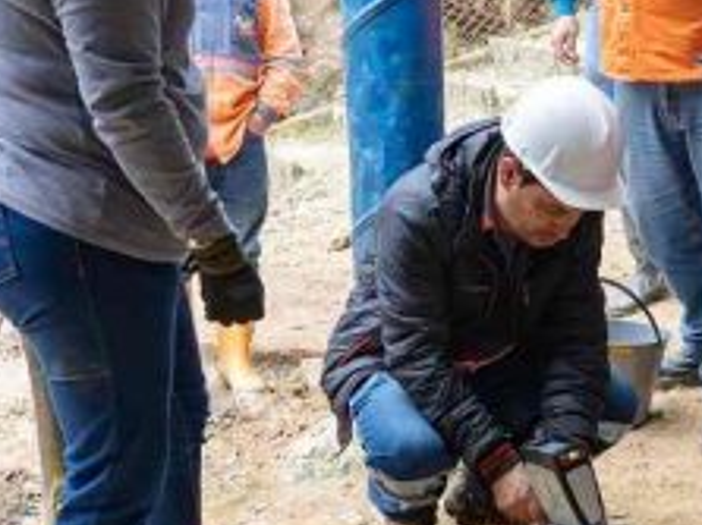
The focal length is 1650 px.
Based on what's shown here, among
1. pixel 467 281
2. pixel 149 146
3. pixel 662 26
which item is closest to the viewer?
pixel 149 146

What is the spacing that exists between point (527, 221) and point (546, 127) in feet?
0.73

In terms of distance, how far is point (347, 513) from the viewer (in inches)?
173

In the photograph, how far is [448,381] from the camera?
3.47 metres

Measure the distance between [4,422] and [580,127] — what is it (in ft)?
11.6

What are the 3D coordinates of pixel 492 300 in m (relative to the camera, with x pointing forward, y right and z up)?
(3.54, 0.30, -0.08)

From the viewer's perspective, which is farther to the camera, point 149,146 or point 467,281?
point 467,281

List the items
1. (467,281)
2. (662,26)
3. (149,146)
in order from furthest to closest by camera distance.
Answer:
(662,26)
(467,281)
(149,146)

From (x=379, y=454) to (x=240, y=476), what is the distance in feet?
4.46

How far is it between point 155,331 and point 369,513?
1.47 meters

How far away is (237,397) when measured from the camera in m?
5.59

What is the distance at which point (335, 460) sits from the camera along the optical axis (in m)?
4.75

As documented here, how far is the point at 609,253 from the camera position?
21.3ft

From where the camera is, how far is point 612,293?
583 centimetres

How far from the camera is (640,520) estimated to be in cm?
412

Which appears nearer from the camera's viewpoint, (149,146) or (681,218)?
(149,146)

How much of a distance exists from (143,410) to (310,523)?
4.72ft

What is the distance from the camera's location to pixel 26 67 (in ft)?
9.53

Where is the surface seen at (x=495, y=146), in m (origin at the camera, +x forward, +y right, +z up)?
(3.45, 0.30, 0.24)

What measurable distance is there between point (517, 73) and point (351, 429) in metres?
4.88

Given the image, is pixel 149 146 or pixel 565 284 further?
pixel 565 284

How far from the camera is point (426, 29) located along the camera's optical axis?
4.29m

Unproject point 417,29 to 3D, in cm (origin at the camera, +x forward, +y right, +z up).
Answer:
(427, 17, 60)
